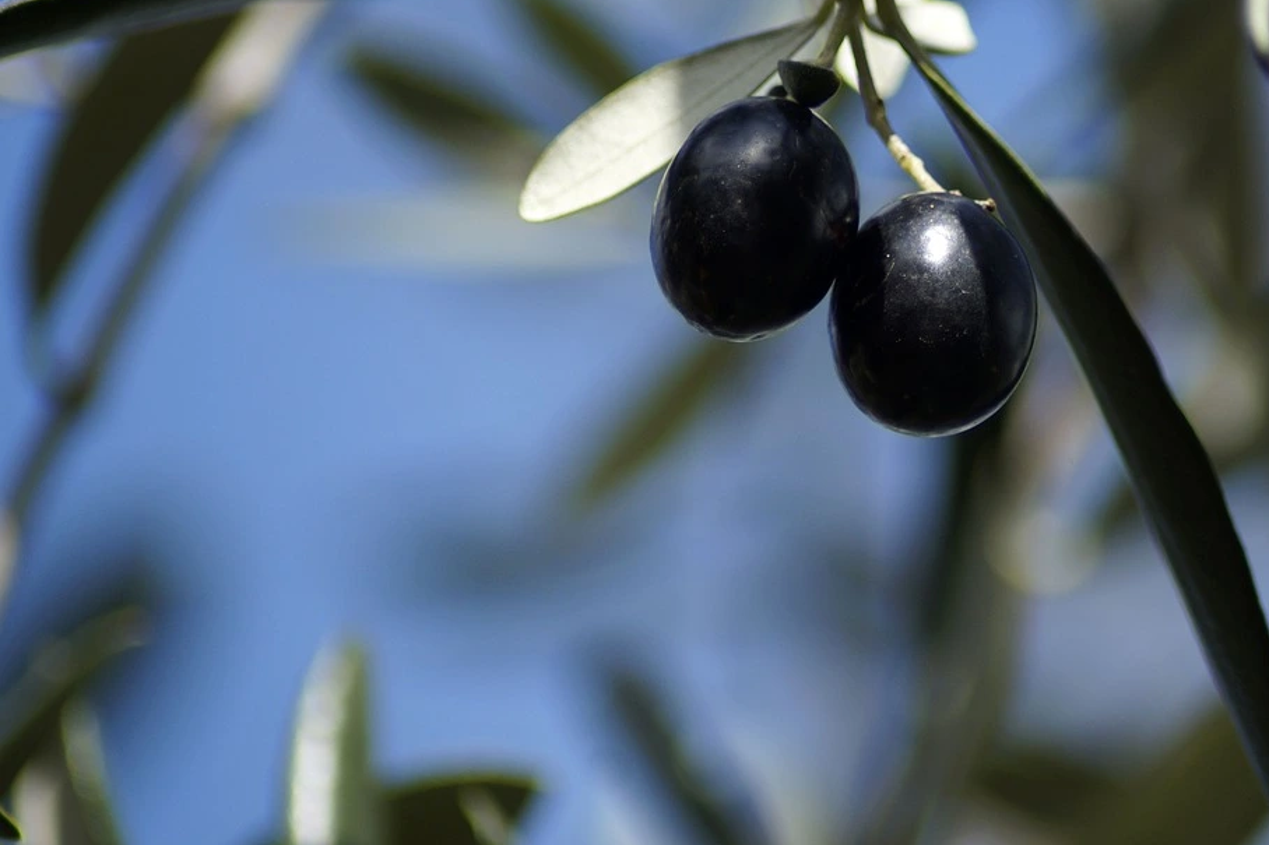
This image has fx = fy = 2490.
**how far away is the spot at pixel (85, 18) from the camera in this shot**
6.8 inches

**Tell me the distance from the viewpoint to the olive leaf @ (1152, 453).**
6.4 inches

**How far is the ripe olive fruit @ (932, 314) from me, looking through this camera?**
7.2 inches

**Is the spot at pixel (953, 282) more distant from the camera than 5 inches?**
yes

